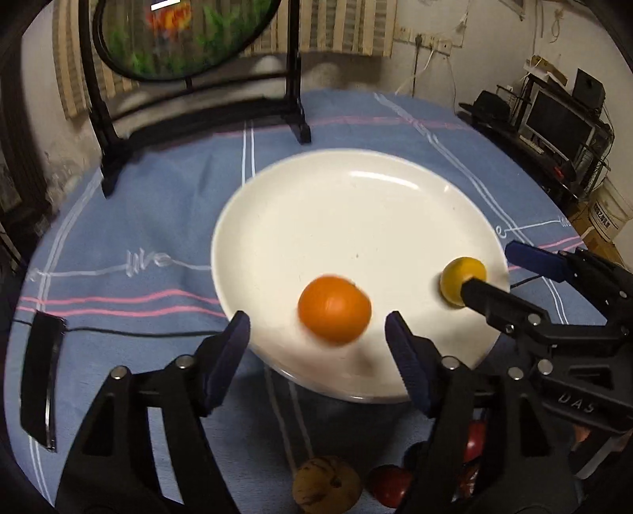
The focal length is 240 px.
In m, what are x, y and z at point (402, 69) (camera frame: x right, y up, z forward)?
(0.397, 0.836, 0.837)

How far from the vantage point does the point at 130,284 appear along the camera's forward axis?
0.179 metres

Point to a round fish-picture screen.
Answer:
(190,36)

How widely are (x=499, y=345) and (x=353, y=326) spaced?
14.3 cm

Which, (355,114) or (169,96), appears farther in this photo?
(355,114)

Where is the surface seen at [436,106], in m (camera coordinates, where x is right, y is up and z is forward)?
(0.315, 0.380, 0.499)

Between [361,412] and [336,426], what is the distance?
1.9 cm

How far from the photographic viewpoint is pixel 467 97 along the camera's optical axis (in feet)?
3.120

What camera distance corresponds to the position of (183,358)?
7.1 centimetres

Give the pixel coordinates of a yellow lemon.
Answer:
[461, 278]

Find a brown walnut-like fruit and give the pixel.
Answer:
(326, 485)

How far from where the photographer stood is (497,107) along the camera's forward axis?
0.763 m

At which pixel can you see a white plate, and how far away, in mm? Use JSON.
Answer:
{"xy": [355, 198], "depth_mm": 250}

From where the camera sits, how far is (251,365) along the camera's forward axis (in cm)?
14.3

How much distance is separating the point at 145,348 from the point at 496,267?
0.305 meters

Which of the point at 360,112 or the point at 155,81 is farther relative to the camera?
the point at 360,112

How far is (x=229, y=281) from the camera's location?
161 millimetres

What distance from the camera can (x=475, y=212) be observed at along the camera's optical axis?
211 millimetres

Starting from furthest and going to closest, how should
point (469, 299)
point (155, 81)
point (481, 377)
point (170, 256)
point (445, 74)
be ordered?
point (445, 74)
point (155, 81)
point (170, 256)
point (469, 299)
point (481, 377)

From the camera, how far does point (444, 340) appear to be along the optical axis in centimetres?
15.4

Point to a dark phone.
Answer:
(39, 379)

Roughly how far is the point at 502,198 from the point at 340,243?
0.265 m
